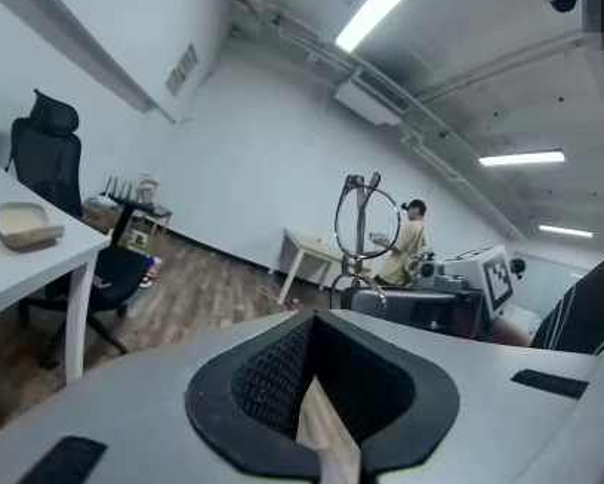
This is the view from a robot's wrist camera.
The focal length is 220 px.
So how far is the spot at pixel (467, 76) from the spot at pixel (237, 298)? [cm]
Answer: Between the spot at pixel (467, 76) and the spot at pixel (237, 298), the distance is 370cm.
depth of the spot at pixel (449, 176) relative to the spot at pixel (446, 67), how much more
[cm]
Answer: The spot at pixel (449, 176) sits deeper in the scene than the spot at pixel (446, 67), by 174cm.
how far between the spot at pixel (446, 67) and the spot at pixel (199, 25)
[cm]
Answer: The vector from the spot at pixel (446, 67) to the spot at pixel (199, 25) has a length of 290cm.
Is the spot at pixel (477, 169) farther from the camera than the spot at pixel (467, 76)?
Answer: yes
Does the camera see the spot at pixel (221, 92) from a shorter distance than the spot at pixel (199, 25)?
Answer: no
